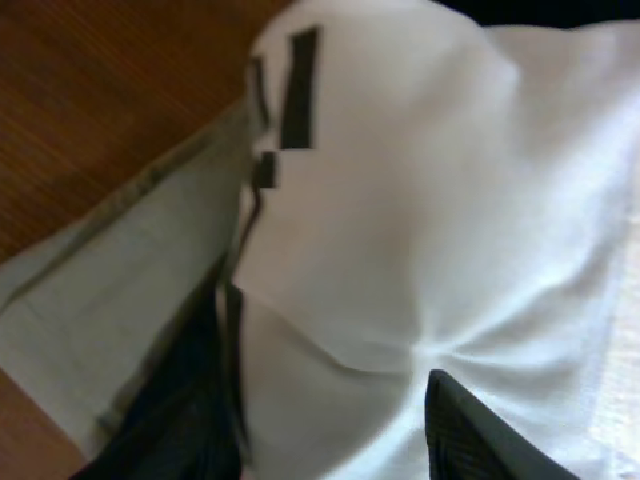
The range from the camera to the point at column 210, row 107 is 0.227 m.
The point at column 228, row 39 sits 0.235 m from the camera.
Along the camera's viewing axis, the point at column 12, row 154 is 0.213 m out.
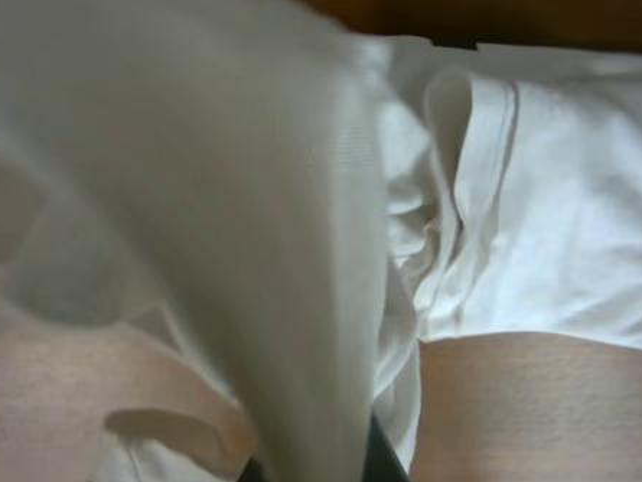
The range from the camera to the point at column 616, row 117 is 0.187 m.
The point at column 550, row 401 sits 0.283 m from the camera.
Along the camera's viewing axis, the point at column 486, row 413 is 0.288 m out.
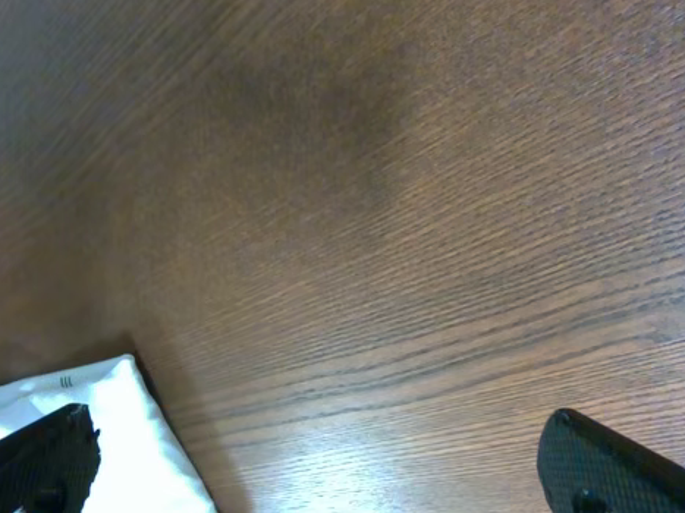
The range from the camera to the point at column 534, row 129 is 0.165 m.
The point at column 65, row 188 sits 0.271 m from the camera.
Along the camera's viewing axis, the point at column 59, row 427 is 0.079 m out.
